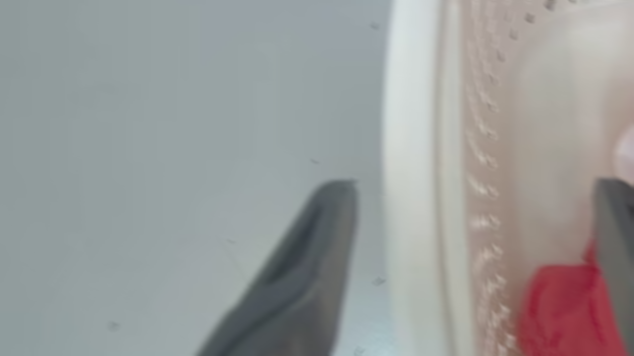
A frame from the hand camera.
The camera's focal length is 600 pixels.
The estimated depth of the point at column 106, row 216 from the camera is 12.4 in.
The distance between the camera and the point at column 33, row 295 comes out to 12.7 in.
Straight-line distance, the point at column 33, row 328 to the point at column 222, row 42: 6.2 in.
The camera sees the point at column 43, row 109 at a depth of 12.9 in.
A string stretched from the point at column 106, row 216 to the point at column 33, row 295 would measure 1.9 in.
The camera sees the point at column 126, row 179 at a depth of 12.4 in.
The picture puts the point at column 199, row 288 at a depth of 11.9 in.
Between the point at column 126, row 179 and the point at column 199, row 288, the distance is 2.4 in.
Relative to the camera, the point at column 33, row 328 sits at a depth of 12.6 in.
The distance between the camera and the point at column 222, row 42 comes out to 12.1 in.
